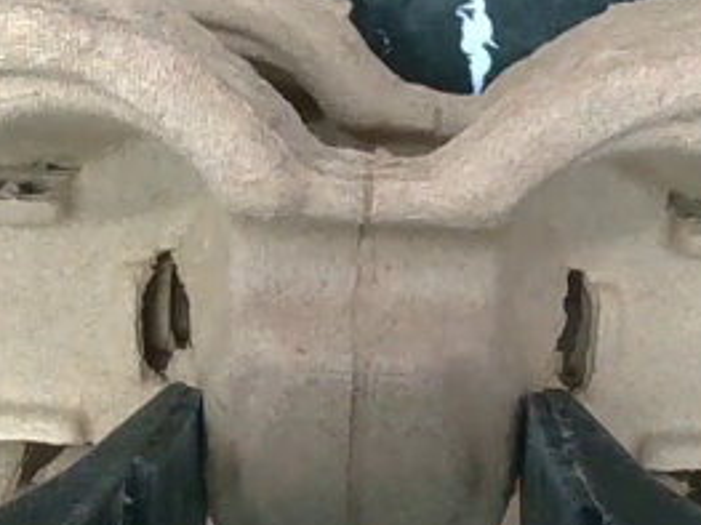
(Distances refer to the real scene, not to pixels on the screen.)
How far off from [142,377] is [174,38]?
0.070m

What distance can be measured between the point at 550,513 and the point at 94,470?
0.046 m

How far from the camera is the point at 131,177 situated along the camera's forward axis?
16.6cm

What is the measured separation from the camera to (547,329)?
15.4cm

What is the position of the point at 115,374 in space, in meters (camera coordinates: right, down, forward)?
(-0.035, 0.017, 0.177)

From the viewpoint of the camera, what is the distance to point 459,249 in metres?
0.129

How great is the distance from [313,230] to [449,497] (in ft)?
0.123

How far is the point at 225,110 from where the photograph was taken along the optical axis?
12.1 centimetres

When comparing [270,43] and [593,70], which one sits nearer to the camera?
[593,70]

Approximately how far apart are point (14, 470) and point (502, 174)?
9.9cm

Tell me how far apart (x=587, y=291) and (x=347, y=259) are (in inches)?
1.88

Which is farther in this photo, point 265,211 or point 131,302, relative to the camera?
point 131,302

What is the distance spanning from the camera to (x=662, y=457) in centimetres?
16.8

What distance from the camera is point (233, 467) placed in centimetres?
14.0

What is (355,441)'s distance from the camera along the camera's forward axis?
0.136 m

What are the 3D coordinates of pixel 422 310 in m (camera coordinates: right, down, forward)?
(0.008, 0.005, 0.130)

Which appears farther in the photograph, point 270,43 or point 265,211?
point 270,43

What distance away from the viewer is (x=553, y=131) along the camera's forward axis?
0.123 metres

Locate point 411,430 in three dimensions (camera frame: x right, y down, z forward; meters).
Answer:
(0.007, 0.020, 0.135)

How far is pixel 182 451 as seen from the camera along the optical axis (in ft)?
0.425

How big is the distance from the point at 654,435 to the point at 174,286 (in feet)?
0.246
